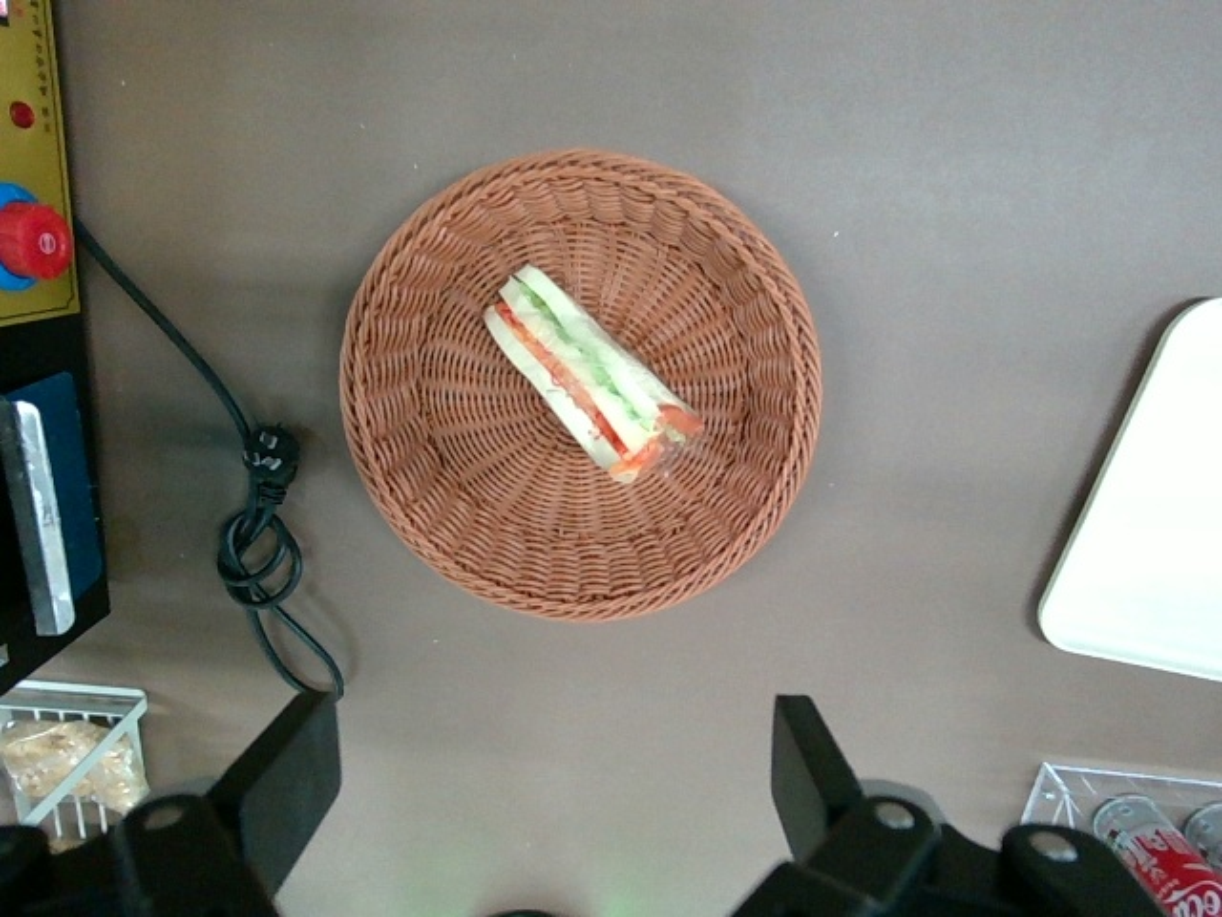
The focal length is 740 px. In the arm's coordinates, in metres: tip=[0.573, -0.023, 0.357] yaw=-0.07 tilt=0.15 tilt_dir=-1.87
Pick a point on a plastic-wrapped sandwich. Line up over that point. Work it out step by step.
Plastic-wrapped sandwich: pixel (625, 419)
Where the gripper would land: (604, 433)
Error right in the image: about 0.010 m
Error up in the image: about 0.008 m
Image right, in the arm's axes = (cos(yaw), sin(yaw)) = (cos(-0.07), sin(-0.07)) = (0.998, -0.070)
Image up, in the arm's axes = (-sin(yaw), cos(yaw)) = (0.070, 0.998)
Move = error right * image right + error up * image up = 0.010 * (0.998, -0.070) + 0.008 * (0.070, 0.998) = (0.011, 0.007) m
Goal = tip + move = (0.573, -0.023) + (0.011, 0.007) = (0.584, -0.016) m
Distance to move = sqrt(0.011^2 + 0.007^2) = 0.013 m
Lined up already (within 0.02 m)? 0.013 < 0.02, so yes
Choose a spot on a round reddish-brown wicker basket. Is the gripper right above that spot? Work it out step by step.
Round reddish-brown wicker basket: pixel (472, 472)
Where the gripper would land: (604, 433)
Error right in the image: about -0.097 m
Error up in the image: about -0.058 m
Image right, in the arm's axes = (cos(yaw), sin(yaw)) = (cos(-0.07), sin(-0.07)) = (0.998, -0.070)
Image up, in the arm's axes = (-sin(yaw), cos(yaw)) = (0.070, 0.998)
Move = error right * image right + error up * image up = -0.097 * (0.998, -0.070) + (-0.058) * (0.070, 0.998) = (-0.101, -0.051) m
Goal = tip + move = (0.573, -0.023) + (-0.101, -0.051) = (0.472, -0.074) m
Distance to move = sqrt((-0.101)^2 + (-0.051)^2) = 0.113 m
Lined up (within 0.02 m)? 0.113 >= 0.02, so no
